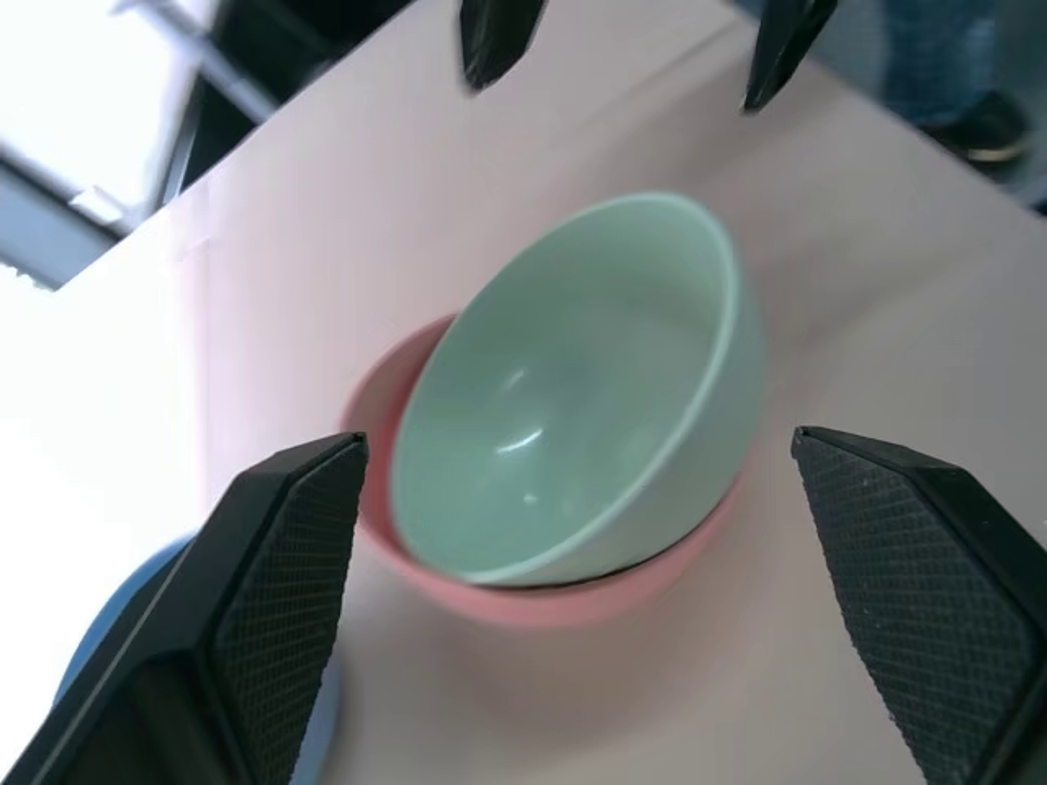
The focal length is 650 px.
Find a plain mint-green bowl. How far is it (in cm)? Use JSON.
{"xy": [583, 412], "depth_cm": 24.0}
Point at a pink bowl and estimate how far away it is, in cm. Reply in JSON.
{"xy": [380, 399], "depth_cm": 24.1}
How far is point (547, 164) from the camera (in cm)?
34.9
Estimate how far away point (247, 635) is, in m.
0.06
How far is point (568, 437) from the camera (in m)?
0.24
